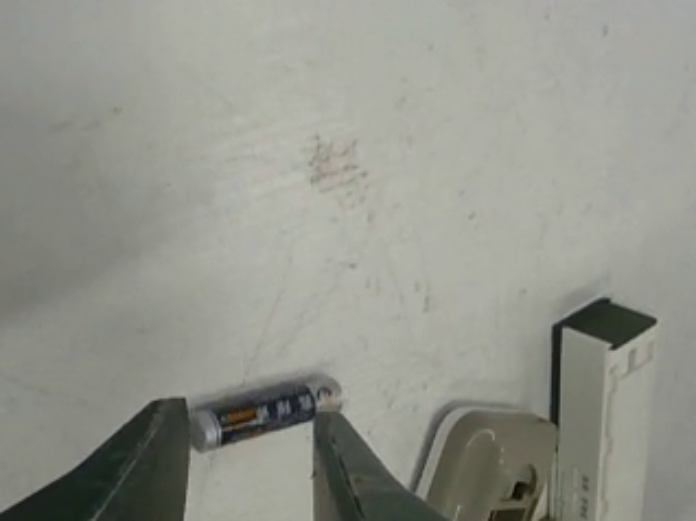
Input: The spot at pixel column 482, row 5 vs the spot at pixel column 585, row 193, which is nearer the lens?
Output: spot at pixel column 482, row 5
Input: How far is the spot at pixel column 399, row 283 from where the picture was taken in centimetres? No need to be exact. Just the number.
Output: 24
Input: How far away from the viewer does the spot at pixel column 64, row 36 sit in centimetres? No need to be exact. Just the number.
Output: 16
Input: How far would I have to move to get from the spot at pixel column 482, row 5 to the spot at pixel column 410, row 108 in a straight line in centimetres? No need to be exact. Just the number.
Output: 3
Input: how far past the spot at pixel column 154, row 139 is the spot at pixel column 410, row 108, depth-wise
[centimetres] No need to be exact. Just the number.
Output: 5
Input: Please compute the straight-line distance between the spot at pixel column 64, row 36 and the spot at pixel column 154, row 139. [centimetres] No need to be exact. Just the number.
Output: 3
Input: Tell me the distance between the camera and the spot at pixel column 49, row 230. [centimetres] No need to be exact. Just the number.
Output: 17
